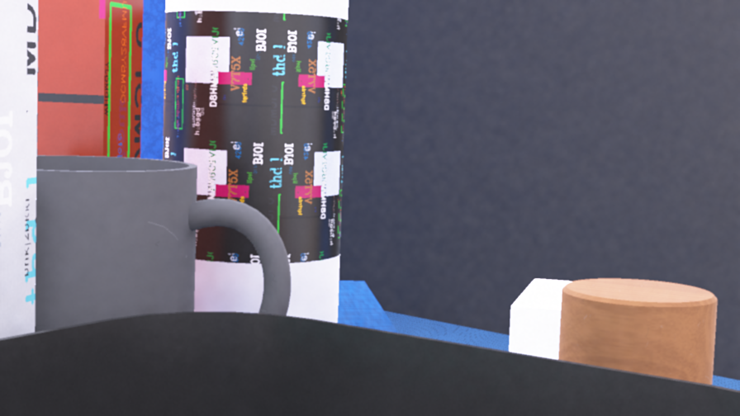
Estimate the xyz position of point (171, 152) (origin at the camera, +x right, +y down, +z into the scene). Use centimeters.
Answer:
(-9.4, -2.6, 58.8)

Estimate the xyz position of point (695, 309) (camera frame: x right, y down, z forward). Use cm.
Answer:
(10.3, 3.2, 39.6)

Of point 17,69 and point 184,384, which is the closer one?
point 17,69

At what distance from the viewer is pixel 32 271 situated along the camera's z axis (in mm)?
404

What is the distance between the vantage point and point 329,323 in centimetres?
40.6

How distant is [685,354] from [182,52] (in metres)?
0.287

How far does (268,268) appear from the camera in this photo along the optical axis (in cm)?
44.4

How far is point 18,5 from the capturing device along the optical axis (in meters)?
0.387

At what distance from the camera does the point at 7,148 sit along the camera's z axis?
0.386m

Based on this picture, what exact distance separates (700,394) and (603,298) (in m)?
0.066

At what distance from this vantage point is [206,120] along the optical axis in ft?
1.875

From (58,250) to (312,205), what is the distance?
0.188 meters

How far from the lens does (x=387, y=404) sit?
1.297 ft

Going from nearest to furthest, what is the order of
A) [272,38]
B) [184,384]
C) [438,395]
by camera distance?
1. [438,395]
2. [184,384]
3. [272,38]

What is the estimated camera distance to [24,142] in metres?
0.394

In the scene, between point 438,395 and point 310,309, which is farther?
point 310,309

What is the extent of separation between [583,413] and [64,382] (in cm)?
15.8

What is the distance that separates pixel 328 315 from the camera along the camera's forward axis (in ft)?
1.975

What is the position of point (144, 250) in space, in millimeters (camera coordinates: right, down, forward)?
(-77, 15, 426)

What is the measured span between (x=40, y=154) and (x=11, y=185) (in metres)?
0.120

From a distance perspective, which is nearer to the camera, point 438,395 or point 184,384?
point 438,395

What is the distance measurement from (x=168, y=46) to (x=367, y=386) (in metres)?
0.252

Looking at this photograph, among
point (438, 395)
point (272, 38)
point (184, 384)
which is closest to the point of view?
point (438, 395)
